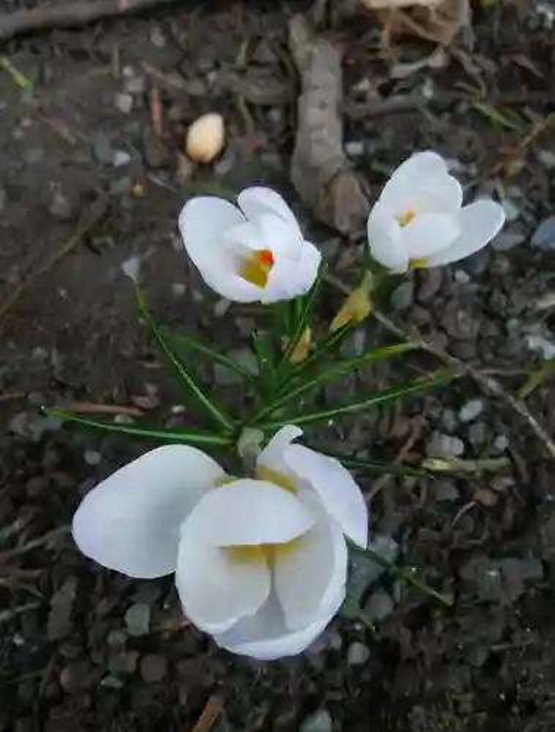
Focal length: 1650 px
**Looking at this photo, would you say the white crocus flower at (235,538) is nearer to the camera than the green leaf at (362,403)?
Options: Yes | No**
Yes

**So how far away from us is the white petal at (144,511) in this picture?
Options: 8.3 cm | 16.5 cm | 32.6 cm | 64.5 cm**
32.6 cm

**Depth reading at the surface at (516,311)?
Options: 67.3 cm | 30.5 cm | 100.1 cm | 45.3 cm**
45.3 cm

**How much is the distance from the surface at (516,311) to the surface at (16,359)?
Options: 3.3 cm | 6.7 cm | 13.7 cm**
13.7 cm

